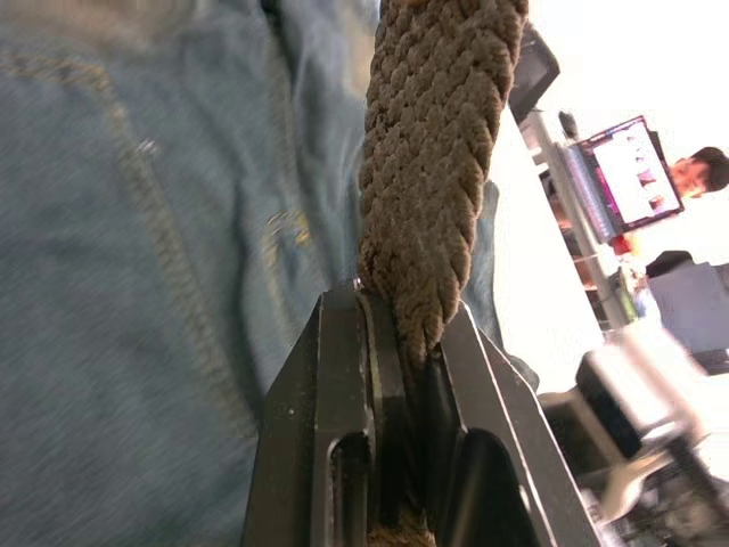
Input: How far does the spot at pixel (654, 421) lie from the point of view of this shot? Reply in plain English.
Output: I'd say 6.8 inches.
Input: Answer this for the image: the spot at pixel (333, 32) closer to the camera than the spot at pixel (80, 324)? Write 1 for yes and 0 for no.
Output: 0
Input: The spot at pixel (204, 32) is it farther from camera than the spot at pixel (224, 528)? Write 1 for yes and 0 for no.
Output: 1
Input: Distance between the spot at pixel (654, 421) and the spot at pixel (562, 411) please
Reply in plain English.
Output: That's roughly 1.6 inches.
